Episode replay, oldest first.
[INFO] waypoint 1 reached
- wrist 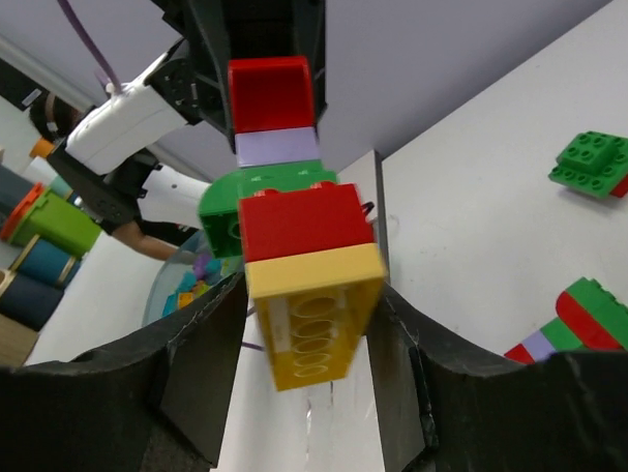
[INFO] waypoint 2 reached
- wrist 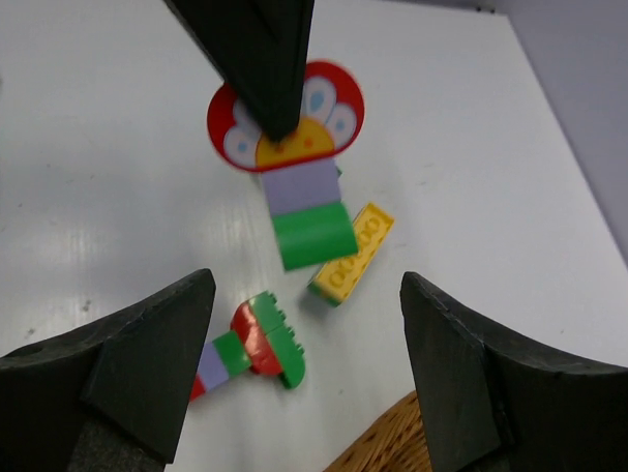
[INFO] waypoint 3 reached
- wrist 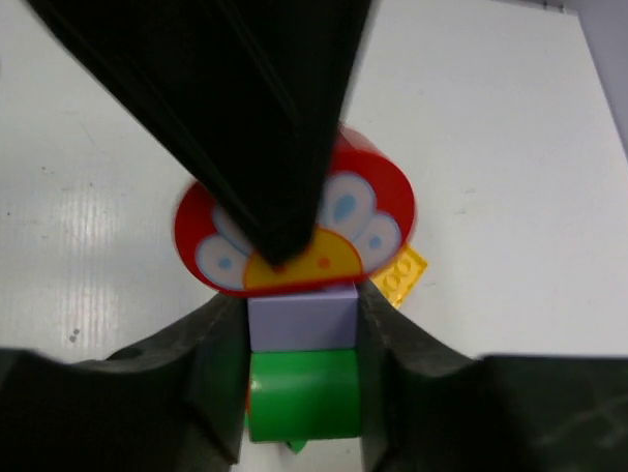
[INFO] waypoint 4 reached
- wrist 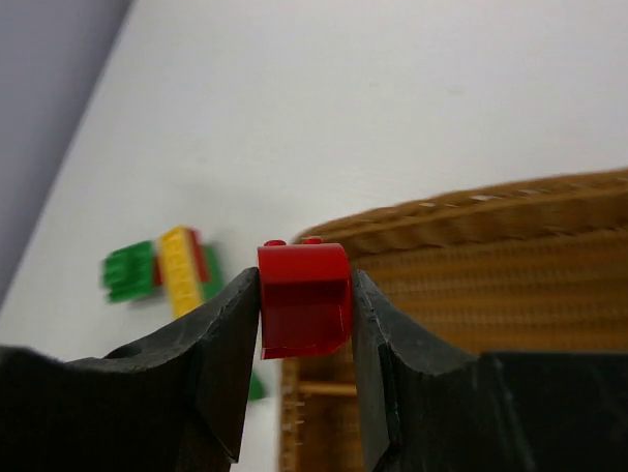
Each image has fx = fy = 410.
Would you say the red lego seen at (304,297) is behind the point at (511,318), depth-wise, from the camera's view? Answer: no
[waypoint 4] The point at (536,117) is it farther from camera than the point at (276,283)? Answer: yes
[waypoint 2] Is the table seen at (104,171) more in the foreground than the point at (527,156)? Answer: yes
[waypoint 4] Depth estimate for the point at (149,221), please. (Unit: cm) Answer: about 51.7 centimeters
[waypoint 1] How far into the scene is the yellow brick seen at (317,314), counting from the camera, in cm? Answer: about 10.6 centimeters
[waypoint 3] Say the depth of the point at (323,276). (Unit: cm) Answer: about 11.0 centimeters
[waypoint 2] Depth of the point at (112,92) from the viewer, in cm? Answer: about 40.5 centimeters
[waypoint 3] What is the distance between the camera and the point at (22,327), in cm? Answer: about 28.7 centimeters
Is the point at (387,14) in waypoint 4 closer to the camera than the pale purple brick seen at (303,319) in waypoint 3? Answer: no
